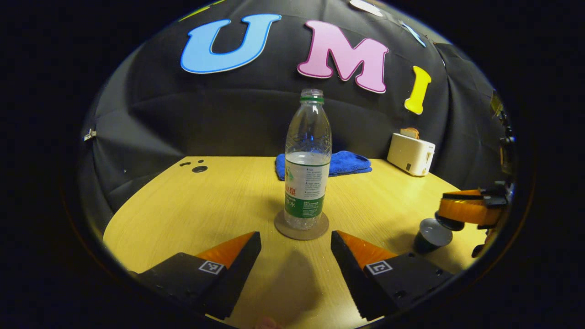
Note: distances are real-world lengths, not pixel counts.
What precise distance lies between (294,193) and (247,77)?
0.614 feet

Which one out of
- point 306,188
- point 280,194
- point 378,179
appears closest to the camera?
point 306,188

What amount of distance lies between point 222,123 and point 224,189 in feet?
0.390

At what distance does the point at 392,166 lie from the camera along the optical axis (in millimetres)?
257

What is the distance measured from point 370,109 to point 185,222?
313mm

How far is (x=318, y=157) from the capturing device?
0.084 metres

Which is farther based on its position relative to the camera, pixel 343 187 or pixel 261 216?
pixel 343 187

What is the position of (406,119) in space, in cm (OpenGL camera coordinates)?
(25.1, 11.8, -23.4)

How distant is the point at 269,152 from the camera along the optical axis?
0.799ft

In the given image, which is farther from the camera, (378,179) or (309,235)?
(378,179)

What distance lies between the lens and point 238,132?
21.4 cm

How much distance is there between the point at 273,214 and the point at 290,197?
0.131 feet

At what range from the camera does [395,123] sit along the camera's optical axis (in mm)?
237

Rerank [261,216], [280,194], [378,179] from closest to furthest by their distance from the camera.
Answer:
[261,216]
[280,194]
[378,179]

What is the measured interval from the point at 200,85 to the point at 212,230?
0.216 meters

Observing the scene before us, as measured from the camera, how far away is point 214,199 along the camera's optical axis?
13.3 centimetres

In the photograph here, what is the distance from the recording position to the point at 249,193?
15.1 centimetres

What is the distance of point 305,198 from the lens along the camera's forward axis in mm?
94

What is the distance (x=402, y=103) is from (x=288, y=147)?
29.1cm

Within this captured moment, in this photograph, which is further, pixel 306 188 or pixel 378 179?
pixel 378 179

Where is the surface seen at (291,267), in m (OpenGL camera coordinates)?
(-0.001, -0.075, -0.076)

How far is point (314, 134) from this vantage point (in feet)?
0.264

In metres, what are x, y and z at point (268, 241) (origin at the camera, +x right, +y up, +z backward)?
(-0.018, -0.064, -0.096)
